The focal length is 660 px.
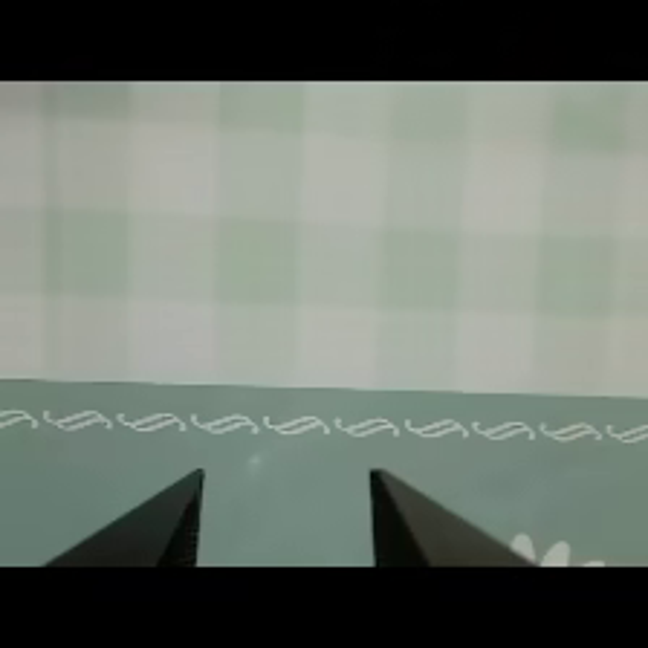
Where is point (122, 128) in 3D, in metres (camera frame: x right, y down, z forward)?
(-0.077, -0.112, 0.321)

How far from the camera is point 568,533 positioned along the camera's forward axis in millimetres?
347

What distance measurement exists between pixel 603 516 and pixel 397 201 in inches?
7.72

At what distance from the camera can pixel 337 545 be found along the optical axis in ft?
1.125

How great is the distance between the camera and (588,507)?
34.7 centimetres

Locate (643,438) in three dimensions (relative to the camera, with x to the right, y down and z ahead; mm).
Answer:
(189, 41, 347)

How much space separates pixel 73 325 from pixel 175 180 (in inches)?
3.43

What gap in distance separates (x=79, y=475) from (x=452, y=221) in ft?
0.748

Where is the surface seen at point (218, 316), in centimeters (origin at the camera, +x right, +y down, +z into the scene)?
(-3.2, -2.2, 33.3)

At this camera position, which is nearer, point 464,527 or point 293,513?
point 464,527

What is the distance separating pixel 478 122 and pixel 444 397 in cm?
13.9

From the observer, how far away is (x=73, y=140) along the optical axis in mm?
320

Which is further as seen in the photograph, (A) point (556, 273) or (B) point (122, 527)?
(A) point (556, 273)

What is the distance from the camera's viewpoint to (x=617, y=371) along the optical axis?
0.345 m

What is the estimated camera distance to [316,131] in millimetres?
328

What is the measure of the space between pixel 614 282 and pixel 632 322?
23mm

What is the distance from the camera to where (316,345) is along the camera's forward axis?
33.7 centimetres

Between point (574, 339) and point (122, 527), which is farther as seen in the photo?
point (574, 339)

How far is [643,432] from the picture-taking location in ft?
1.138

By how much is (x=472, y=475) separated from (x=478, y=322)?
0.079 meters

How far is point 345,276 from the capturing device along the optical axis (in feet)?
1.099
